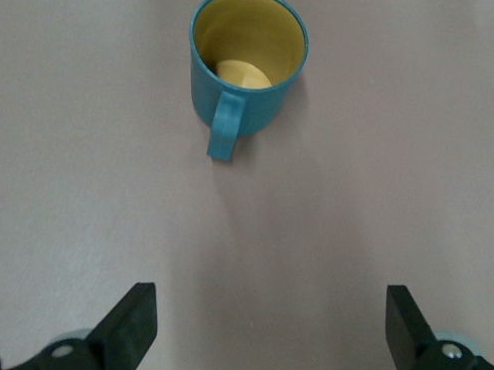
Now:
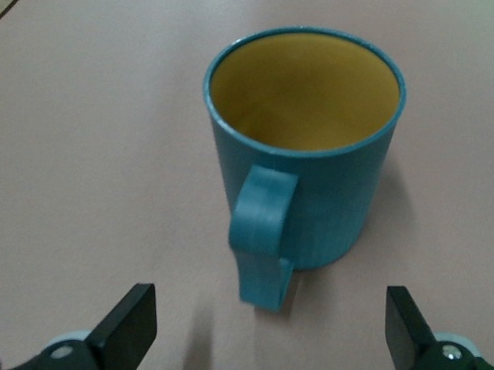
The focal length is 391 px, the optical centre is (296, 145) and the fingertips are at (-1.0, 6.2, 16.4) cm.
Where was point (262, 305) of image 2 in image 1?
[219, 157]
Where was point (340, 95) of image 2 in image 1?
[267, 30]
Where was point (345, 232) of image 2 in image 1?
[266, 117]
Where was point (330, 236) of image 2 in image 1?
[258, 120]
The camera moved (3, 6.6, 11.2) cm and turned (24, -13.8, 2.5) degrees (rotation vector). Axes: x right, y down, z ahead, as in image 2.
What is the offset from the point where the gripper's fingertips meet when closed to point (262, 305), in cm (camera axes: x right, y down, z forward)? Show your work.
In image 1: (219, 157)
Lens distortion: small
With the camera's turn undone = (219, 157) rotated by (-24, 13.8, -2.5) degrees = (317, 334)
Parallax in x = 317 - 262 = 55 px
Pixels from centre = 317 - 296 = 21 px
Depth = (focal length * move right - pixels from centre * move ahead) / parallax = (391 * 3 - 21 * 11.2) / 55 = (1173 - 235.2) / 55 = 937.8 / 55 = 17.1 cm
Right of the camera = (x - centre x) * depth / focal length = (262 - 296) * 17.1 / 391 = -1.5 cm
Down from the camera = (y - centre y) * depth / focal length = (305 - 145) * 17.1 / 391 = 7.0 cm
Offset = (right, down, depth) - fingertips = (-1.5, 7.0, 17.1) - (-1.0, 6.2, 16.4) = (-0.5, 0.8, 0.7) cm
Would the fingertips close on that exact spot? maybe
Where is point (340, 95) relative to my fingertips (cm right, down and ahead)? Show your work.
In image 1: (267, 30)
Lens distortion: small
With the camera's turn undone = (267, 30) rotated by (-24, 13.8, -2.5) degrees = (361, 197)
Parallax in y = 197 - 95 = 102 px
Pixels from centre = 197 - 145 = 52 px
Depth = (focal length * move down - pixels from centre * move ahead) / parallax = (391 * 6.6 - 52 * 11.2) / 102 = (2580.6 - 582.4) / 102 = 1998.2 / 102 = 19.6 cm
Right of the camera = (x - centre x) * depth / focal length = (340 - 296) * 19.6 / 391 = 2.2 cm
Down from the camera = (y - centre y) * depth / focal length = (95 - 145) * 19.6 / 391 = -2.5 cm
Offset = (right, down, depth) - fingertips = (2.2, -2.5, 19.6) - (-1.0, 6.2, 16.4) = (3.2, -8.7, 3.2) cm
Would the fingertips close on that exact spot? no
